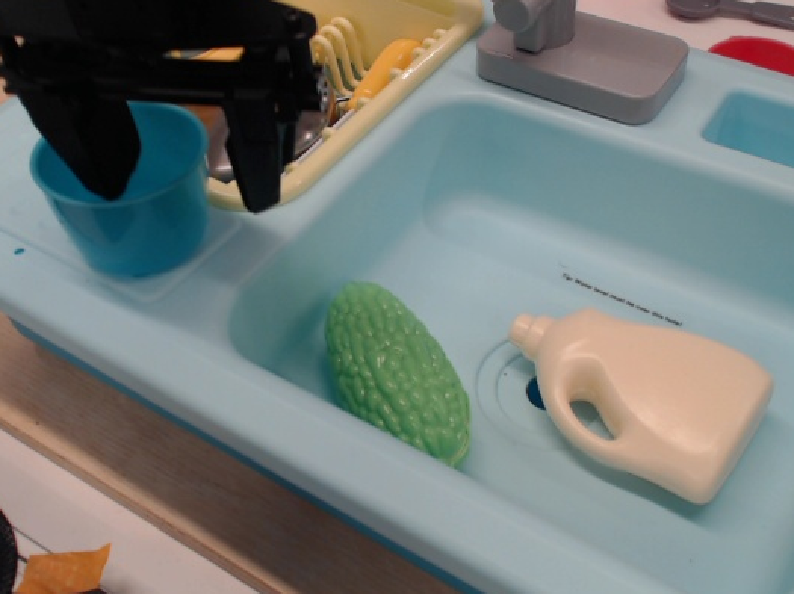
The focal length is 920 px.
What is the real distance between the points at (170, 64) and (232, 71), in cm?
2.0
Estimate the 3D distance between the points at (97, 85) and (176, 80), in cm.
2.6
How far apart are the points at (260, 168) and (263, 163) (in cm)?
0.3
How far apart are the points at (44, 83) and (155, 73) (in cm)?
3.1
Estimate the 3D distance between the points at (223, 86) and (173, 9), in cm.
2.8
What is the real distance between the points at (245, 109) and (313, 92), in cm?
2.0
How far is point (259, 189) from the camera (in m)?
0.289
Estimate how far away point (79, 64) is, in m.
0.277
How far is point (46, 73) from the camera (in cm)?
26.9
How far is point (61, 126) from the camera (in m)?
0.278
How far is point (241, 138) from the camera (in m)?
0.271
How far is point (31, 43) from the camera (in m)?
0.273
